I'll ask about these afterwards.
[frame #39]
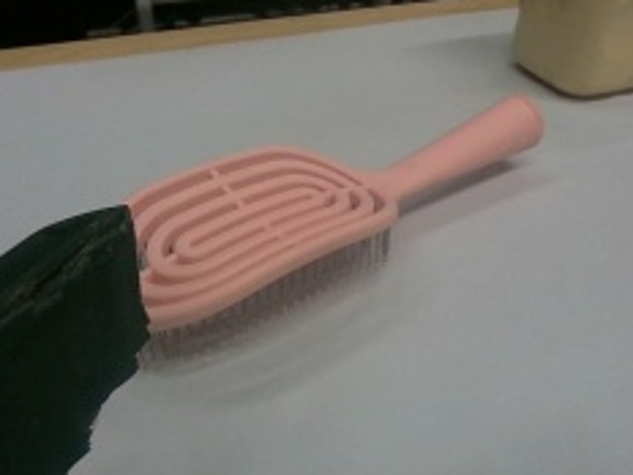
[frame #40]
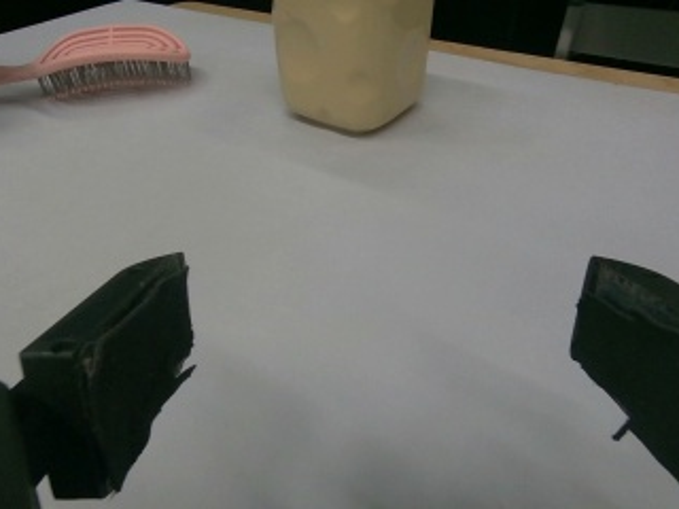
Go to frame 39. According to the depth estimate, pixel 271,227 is 9 inches from the camera.
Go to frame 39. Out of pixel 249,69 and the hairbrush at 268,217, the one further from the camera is pixel 249,69.
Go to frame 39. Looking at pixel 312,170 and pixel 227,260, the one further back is pixel 312,170.
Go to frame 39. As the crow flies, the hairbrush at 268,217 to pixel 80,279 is 6 inches.
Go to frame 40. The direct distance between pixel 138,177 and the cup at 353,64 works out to 6 inches.
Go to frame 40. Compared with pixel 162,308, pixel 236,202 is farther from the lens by 7 inches.
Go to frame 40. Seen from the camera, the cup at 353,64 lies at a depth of 11 inches.
